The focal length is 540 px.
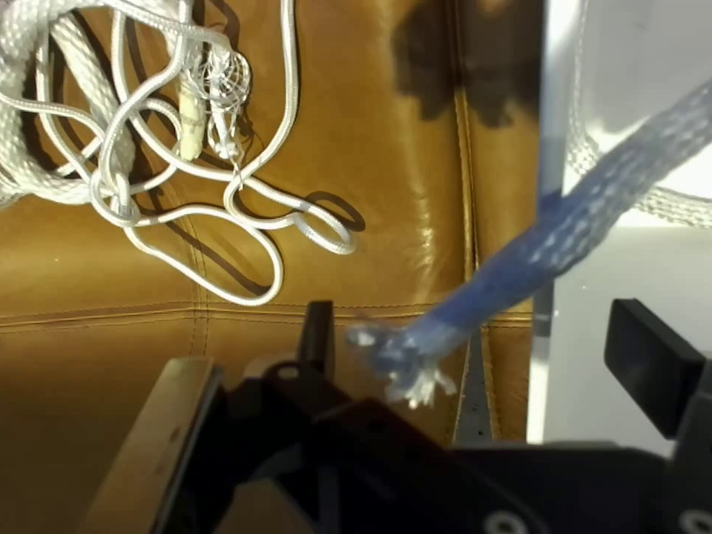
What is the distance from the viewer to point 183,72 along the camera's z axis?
312 millimetres

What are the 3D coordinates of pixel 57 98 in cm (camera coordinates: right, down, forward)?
(-18.6, -10.5, 34.7)

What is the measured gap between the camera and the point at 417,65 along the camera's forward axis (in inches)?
11.06

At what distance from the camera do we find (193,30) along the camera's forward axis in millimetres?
291

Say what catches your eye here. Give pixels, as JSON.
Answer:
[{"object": "rope", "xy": [615, 177]}]

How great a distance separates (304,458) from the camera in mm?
103

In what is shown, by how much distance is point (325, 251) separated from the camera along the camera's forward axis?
367mm

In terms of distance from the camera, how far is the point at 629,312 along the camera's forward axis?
0.465 ft

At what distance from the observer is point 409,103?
295 millimetres

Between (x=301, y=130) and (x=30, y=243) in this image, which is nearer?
(x=301, y=130)

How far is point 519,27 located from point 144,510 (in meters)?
0.26

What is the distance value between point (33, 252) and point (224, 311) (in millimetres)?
159

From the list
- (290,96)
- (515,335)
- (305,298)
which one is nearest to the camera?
(290,96)

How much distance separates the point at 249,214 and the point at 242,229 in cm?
1.4

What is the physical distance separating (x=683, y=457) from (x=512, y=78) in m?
0.23

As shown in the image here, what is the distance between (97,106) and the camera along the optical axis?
1.109ft

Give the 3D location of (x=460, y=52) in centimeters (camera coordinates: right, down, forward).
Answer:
(5.2, -10.8, 27.2)

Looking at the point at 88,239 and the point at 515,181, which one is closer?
the point at 515,181
